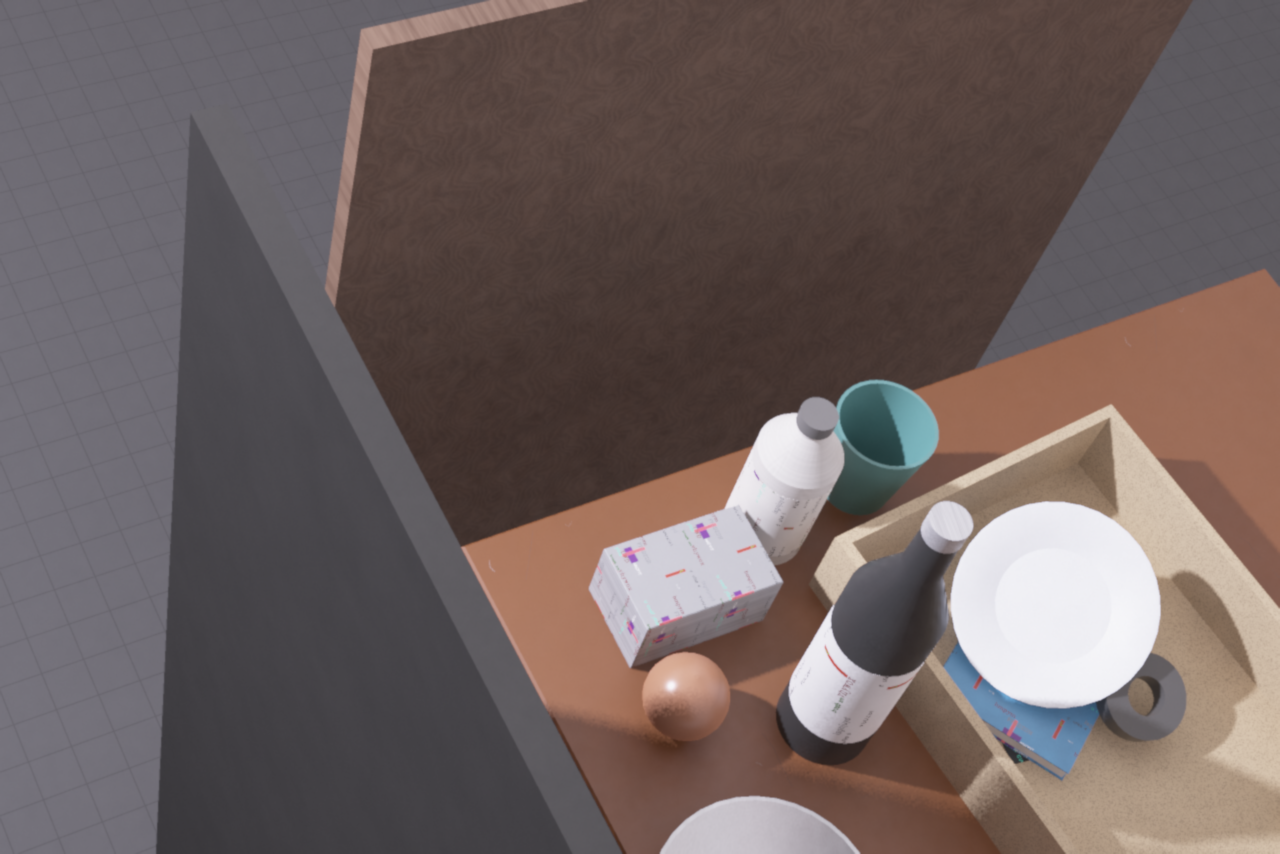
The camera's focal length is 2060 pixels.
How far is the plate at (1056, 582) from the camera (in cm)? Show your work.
True size ≈ 16.2 cm
Endpoints: (1056, 502), (1056, 707)
Size in the image = 707 − 502 = 205 px
Distance = focal length × true size / size in the image = 2060 × 16.2 / 205 = 162.8 cm
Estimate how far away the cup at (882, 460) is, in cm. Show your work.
True size ≈ 10.5 cm
Endpoints: (878, 509), (891, 382)
Size in the image = √((891 − 878)² + (509 − 382)²) = 128 px
Distance = focal length × true size / size in the image = 2060 × 10.5 / 128 = 169.0 cm
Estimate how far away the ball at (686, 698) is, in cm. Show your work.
True size ≈ 6.4 cm
Endpoints: (686, 653), (686, 740)
Size in the image = 740 − 653 = 87 px
Distance = focal length × true size / size in the image = 2060 × 6.4 / 87 = 151.5 cm
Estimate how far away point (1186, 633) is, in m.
1.71
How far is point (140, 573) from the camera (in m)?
2.24
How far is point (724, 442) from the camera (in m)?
2.29
